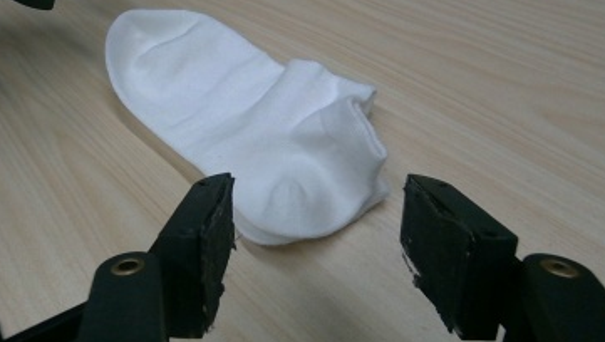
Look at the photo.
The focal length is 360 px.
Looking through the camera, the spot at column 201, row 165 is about 6.7 in away.
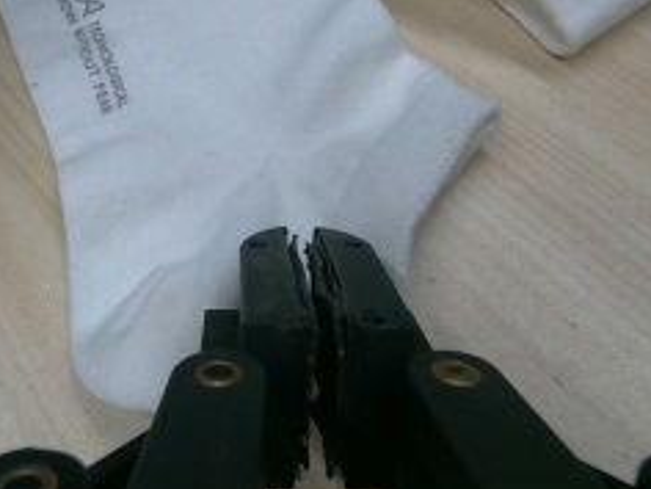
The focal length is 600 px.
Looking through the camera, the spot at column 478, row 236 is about 4.8 in away.
